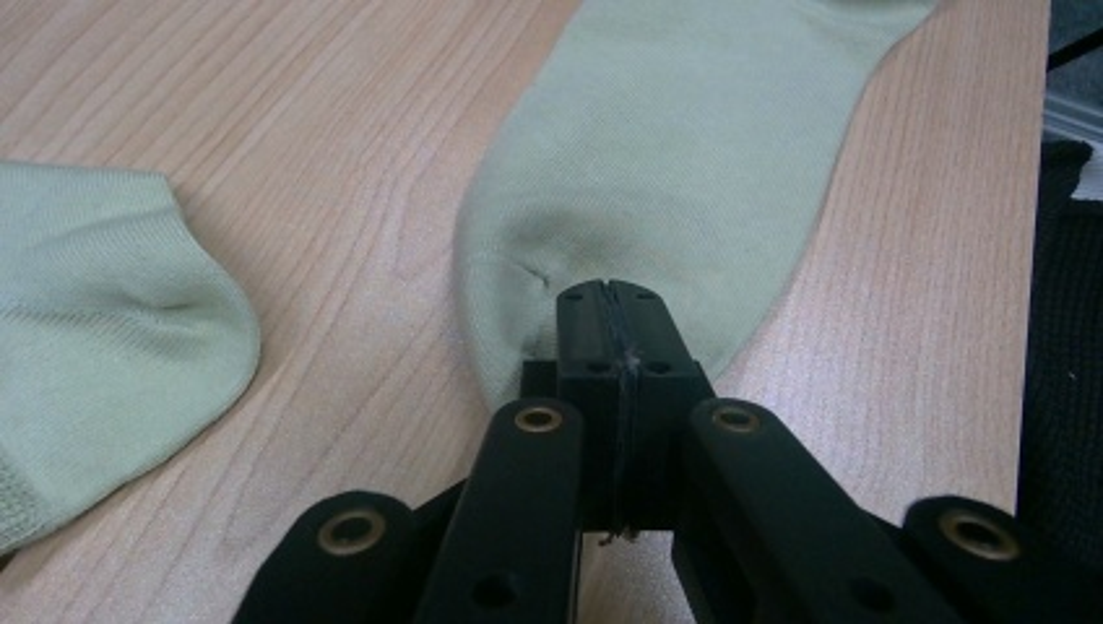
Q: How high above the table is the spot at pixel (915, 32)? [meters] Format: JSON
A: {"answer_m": 0.000}
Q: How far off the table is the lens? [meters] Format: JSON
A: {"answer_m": 0.107}
